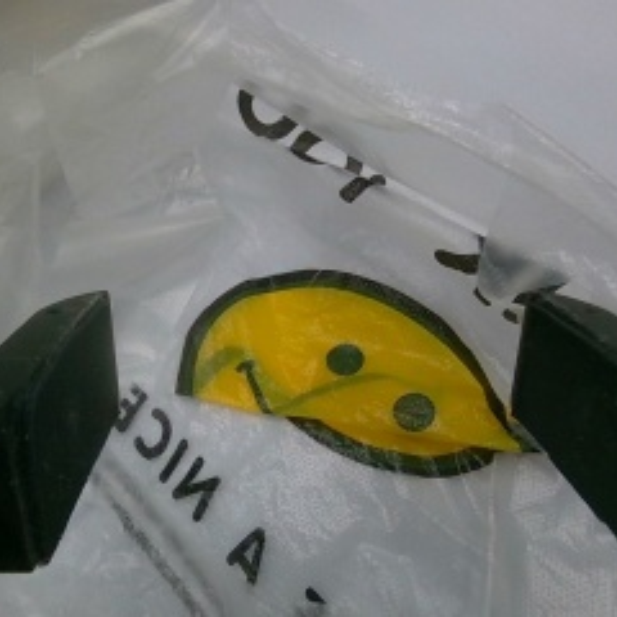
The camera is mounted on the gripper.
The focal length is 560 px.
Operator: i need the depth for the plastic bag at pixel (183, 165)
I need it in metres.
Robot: 0.204 m
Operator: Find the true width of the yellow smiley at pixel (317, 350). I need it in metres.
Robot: 0.053 m
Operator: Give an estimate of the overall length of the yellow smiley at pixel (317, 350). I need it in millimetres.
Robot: 100 mm
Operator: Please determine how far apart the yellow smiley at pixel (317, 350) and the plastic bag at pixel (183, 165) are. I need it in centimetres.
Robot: 8.5 cm
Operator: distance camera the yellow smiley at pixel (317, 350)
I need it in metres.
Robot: 0.180 m
